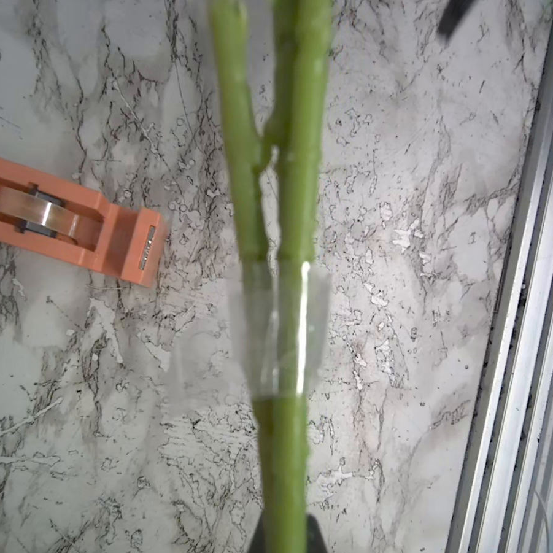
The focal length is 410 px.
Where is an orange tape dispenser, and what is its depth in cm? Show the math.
Pixel: (10, 204)
Opposite edges: (45, 255), (68, 181)
Size in pixels = sqrt((68 - 45)^2 + (255 - 181)^2) = 77 px
True size: about 4.2 cm
Depth = focal length * true size / size in pixels = 410 * 4.2 / 77 = 22.4 cm
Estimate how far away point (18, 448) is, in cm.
28.2
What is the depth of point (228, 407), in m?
0.311
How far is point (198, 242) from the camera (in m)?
0.307
